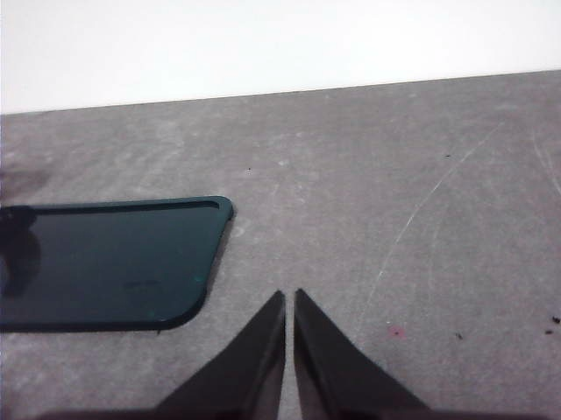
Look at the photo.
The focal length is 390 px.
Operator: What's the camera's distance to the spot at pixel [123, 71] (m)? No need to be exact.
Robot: The estimated depth of the spot at pixel [123, 71] from the camera is 0.69 m.
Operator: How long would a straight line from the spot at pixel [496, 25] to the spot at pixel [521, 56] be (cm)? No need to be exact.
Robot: The distance separating the spot at pixel [496, 25] and the spot at pixel [521, 56] is roughly 7 cm.
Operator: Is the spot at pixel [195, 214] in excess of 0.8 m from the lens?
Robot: no
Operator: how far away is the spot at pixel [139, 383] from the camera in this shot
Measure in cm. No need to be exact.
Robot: In this image, the depth of the spot at pixel [139, 383] is roughly 24 cm.
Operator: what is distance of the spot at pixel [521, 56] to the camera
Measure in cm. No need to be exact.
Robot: In this image, the depth of the spot at pixel [521, 56] is roughly 64 cm.
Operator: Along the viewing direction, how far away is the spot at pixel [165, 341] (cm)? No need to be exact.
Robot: Relative to the camera, the spot at pixel [165, 341] sits at a depth of 26 cm.
